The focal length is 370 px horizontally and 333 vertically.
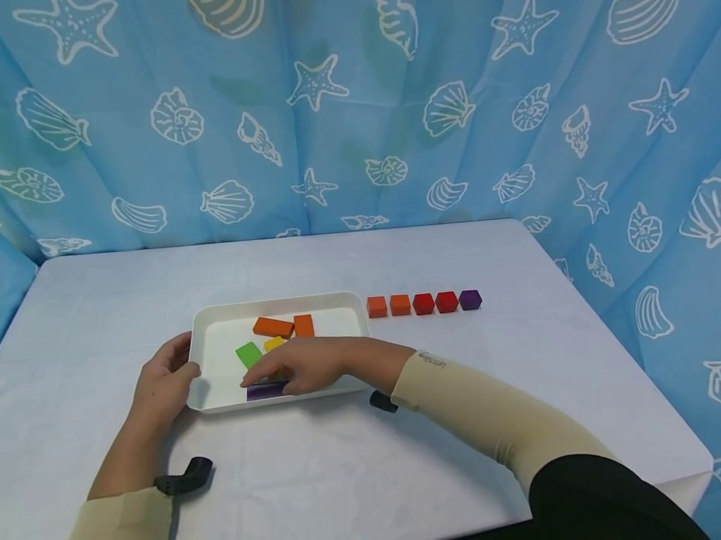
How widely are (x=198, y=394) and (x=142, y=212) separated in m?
0.37

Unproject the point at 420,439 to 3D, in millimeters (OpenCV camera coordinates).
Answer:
(83, 260, 513)

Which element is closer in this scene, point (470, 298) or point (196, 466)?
point (196, 466)

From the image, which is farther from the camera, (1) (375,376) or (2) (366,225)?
(2) (366,225)

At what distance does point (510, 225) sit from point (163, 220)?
74.3cm

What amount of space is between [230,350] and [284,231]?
0.31 meters

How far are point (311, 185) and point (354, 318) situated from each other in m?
0.29

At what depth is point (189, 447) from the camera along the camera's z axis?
487mm

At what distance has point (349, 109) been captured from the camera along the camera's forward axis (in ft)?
1.99

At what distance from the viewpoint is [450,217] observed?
0.84 m

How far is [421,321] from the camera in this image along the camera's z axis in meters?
0.66

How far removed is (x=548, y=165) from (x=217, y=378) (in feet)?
2.55

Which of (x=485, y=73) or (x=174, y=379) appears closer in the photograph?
(x=174, y=379)

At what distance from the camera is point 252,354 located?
575 millimetres

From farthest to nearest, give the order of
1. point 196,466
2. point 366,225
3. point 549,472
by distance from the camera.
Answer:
point 366,225 > point 196,466 > point 549,472

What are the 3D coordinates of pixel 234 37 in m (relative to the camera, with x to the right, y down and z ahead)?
(-0.165, -0.337, 0.490)

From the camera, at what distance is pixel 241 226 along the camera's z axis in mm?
753

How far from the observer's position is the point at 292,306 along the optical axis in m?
0.64

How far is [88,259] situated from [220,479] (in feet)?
1.71

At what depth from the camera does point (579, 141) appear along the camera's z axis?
73.1 centimetres

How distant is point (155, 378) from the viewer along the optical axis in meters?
0.47

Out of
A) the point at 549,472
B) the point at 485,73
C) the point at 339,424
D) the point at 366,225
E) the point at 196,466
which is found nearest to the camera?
the point at 549,472

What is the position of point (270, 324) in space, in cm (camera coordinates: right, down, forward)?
(-14.9, 10.0, 61.7)
